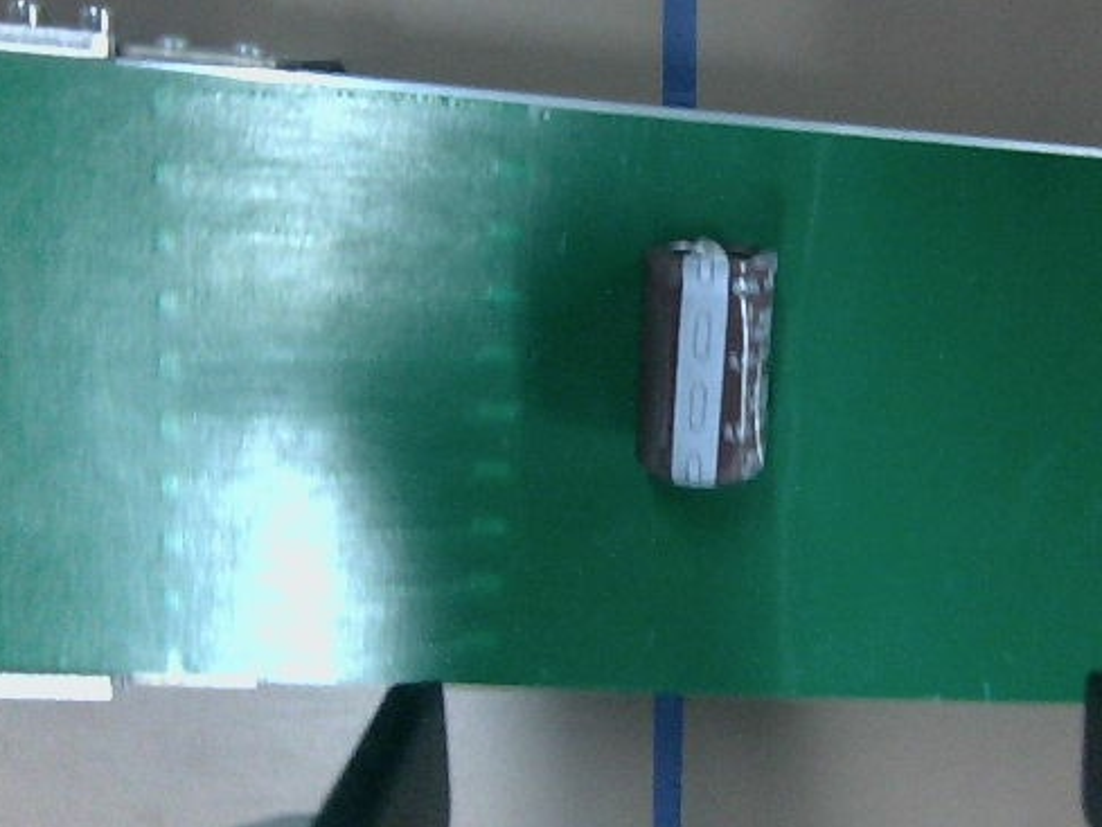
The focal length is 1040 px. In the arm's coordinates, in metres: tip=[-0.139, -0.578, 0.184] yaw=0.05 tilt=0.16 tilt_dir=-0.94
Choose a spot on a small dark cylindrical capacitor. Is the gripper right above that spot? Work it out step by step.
Small dark cylindrical capacitor: pixel (706, 289)
Going straight down, the gripper lands at: (699, 496)
Gap right in the picture ≈ 0.001 m
Gap up in the picture ≈ 0.049 m
Picture right, in the arm's axes = (cos(yaw), sin(yaw)) = (cos(0.05), sin(0.05)) = (0.999, 0.050)
Picture up, in the arm's axes = (-sin(yaw), cos(yaw)) = (-0.050, 0.999)
Move = gap right × picture right + gap up × picture up = 0.001 × (0.999, 0.050) + 0.049 × (-0.050, 0.999) = (-0.001, 0.049) m
Target = tip + move = (-0.139, -0.578) + (-0.001, 0.049) = (-0.140, -0.529) m
Length of the move = √((-0.001)² + 0.049²) = 0.049 m
Lined up (within 0.02 m)? 0.049 ≥ 0.02, so no
